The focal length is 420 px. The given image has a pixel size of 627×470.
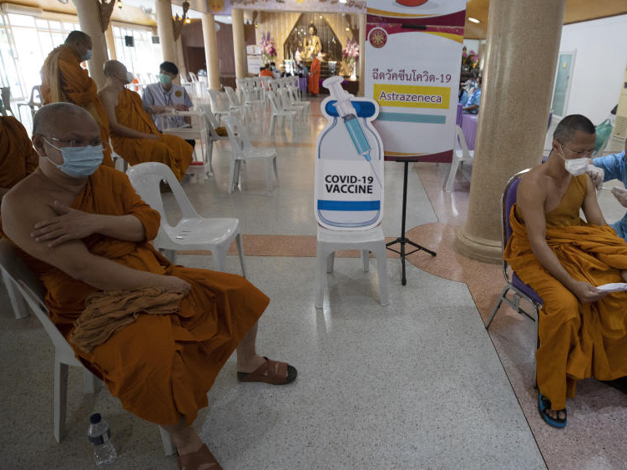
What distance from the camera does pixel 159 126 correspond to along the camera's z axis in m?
4.93

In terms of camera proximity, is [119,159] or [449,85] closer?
[449,85]

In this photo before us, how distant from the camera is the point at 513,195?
195 centimetres

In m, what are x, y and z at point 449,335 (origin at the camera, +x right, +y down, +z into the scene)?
(0.72, 0.52, 2.19)

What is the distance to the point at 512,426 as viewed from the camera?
165 cm

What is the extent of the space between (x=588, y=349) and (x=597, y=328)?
97mm

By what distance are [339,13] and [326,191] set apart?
60.3 feet

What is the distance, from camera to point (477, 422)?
5.46ft

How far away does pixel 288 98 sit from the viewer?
973 centimetres

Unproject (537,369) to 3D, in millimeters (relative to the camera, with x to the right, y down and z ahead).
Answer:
(909, 545, 1683)

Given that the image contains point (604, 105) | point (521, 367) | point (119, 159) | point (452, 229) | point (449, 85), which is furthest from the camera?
point (604, 105)

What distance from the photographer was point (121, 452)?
1.59 meters

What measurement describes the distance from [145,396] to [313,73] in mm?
15750

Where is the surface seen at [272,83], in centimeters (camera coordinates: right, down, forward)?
(-105, -393, 1083)

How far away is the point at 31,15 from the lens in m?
11.4

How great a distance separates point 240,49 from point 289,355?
47.8ft

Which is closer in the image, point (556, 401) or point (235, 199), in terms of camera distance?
point (556, 401)

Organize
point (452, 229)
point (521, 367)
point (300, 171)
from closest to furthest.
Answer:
point (521, 367), point (452, 229), point (300, 171)

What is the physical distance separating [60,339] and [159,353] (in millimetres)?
413

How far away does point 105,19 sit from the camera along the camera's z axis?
774 centimetres

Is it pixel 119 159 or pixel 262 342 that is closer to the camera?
pixel 262 342

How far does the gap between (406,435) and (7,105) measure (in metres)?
5.82

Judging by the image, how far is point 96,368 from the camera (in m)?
1.47
